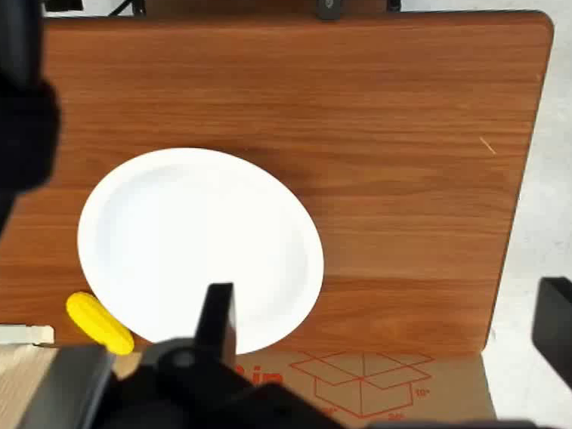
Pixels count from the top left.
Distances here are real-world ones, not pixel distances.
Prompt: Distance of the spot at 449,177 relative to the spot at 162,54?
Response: approximately 10.4 in

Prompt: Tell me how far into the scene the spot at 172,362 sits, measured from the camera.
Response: approximately 4.4 in

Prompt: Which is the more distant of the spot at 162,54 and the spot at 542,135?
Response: the spot at 542,135

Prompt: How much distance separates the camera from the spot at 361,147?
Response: approximately 19.0 in

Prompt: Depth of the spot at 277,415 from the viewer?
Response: approximately 3.4 in

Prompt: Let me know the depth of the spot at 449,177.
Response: approximately 19.2 in

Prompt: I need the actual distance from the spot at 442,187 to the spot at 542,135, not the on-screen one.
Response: approximately 35.0 in

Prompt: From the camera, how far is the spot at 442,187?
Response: approximately 19.4 in

